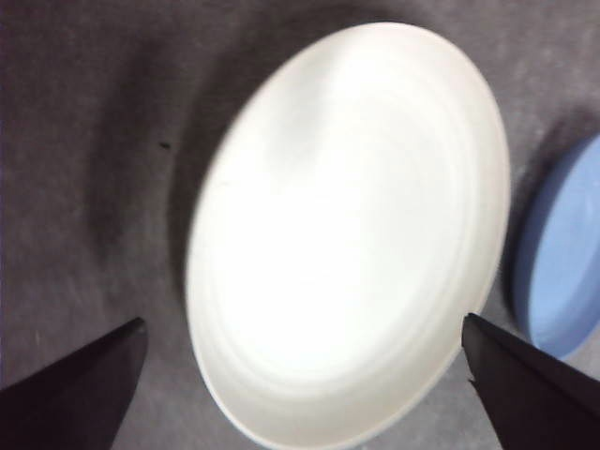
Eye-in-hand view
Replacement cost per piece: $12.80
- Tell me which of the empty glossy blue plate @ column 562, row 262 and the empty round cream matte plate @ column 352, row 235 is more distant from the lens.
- the empty glossy blue plate
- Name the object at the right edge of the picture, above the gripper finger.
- It is a shallow blue dish, partly cut off by the edge of the picture.
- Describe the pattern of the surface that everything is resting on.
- The surface is dark grey with a mottled, speckled look.
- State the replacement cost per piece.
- $12.80 per piece
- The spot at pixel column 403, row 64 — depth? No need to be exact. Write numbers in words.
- twenty centimetres
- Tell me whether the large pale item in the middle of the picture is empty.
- Yes, it is empty.
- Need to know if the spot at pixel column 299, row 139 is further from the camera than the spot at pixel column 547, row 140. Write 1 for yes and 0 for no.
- 0
